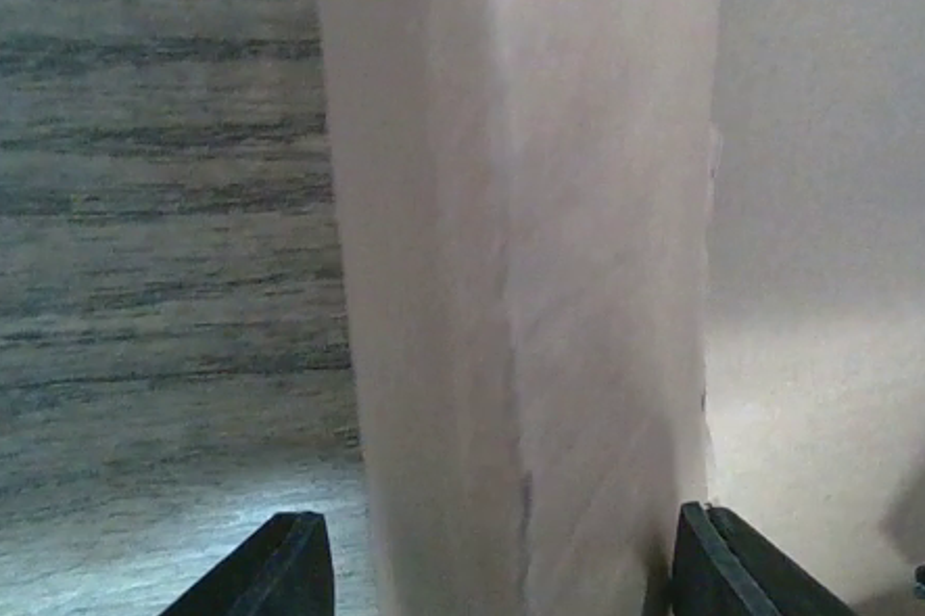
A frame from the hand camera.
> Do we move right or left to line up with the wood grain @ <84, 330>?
Confirmed: left.
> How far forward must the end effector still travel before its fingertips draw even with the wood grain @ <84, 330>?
About 0.8 inches.
